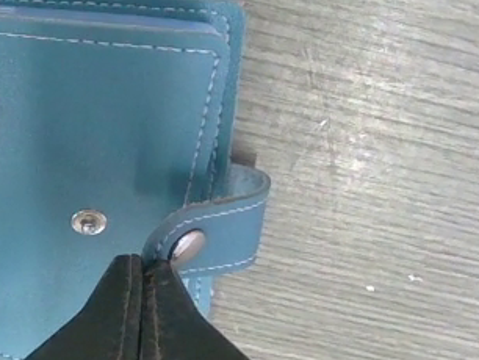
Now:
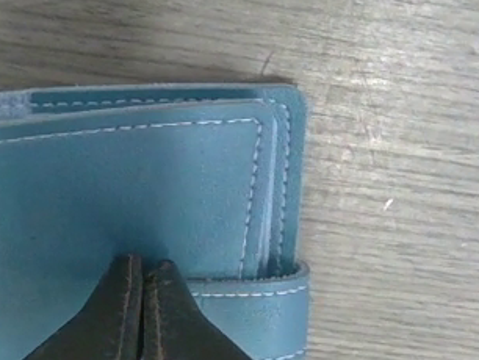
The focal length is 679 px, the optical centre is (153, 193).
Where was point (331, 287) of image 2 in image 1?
[268, 201]
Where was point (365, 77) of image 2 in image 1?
[306, 2]
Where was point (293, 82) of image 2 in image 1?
[240, 0]
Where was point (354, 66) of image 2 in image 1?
out of view
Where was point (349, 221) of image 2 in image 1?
[287, 138]
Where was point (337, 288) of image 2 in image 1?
[273, 203]
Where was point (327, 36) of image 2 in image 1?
out of view
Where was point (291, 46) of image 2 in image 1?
out of view
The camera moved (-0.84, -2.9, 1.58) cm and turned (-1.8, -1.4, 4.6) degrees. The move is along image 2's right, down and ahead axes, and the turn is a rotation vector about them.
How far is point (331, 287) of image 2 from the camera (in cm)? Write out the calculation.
In image 1: (268, 201)
Lens distortion: small
Without the rotation = (268, 201) rotated by (1.8, 1.4, -4.6) degrees = (285, 170)
Parallax in y = 170 − 287 = -117 px
Pixels from centre = 170 − 193 = -23 px
Depth = (focal length × move down − pixels from centre × move ahead) ÷ parallax = (679 × (-2.9) − (-23) × 1.58) ÷ (-117) = (-1969.1 − (-36.34)) ÷ (-117) = -1932.76 ÷ (-117) = 16.5 cm
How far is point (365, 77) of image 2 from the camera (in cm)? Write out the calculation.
In image 1: (306, 2)
Lens distortion: small
Without the rotation = (306, 2) rotated by (1.8, 1.4, -4.6) degrees = (308, -35)
Parallax in y = -35 − 77 = -112 px
Pixels from centre = -35 − 193 = -228 px
Depth = (focal length × move down − pixels from centre × move ahead) ÷ parallax = (679 × (-2.9) − (-228) × 1.58) ÷ (-112) = (-1969.1 − (-360.24)) ÷ (-112) = -1608.86 ÷ (-112) = 14.4 cm
